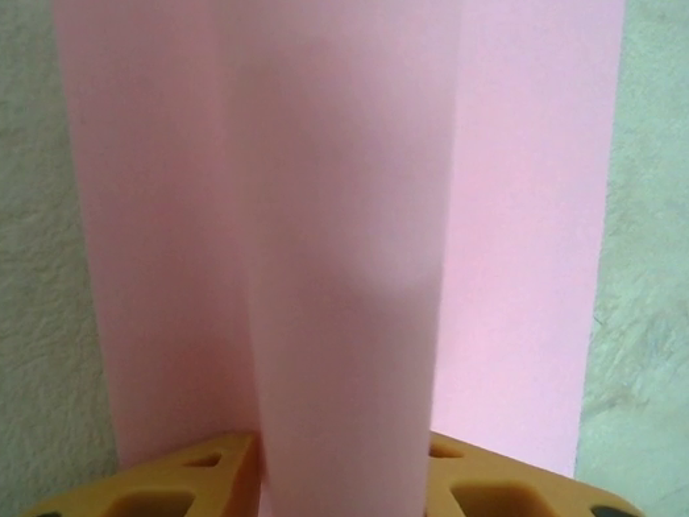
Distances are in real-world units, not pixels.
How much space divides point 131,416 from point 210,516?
0.024 meters

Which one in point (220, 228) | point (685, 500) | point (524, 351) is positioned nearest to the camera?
point (220, 228)

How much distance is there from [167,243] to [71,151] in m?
0.018

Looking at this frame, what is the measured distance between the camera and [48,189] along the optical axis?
0.064m

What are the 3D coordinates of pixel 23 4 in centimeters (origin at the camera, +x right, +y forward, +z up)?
(-3.7, 5.7, 3.0)

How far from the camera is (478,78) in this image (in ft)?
0.330

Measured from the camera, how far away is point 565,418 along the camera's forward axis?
0.156 metres

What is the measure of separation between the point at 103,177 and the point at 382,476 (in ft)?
0.167

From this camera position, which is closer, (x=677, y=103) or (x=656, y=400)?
(x=677, y=103)

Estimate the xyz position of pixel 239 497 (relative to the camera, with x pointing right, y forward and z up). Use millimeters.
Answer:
(-15, 73, -34)

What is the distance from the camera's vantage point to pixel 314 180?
4.5 centimetres

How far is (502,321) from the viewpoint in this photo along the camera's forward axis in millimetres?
125

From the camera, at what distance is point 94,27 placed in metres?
0.062

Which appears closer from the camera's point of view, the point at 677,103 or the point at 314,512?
the point at 314,512

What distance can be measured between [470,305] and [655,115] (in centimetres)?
7.5

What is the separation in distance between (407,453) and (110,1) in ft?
0.210

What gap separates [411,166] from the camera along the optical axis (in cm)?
4.7

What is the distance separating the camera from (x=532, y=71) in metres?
0.108

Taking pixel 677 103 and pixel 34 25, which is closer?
pixel 34 25

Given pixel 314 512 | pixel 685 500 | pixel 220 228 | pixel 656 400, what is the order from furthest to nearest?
pixel 685 500, pixel 656 400, pixel 220 228, pixel 314 512

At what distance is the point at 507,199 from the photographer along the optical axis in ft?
0.376

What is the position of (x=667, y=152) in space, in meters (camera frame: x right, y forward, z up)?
(0.089, 0.147, 0.029)

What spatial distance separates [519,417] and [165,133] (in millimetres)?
119
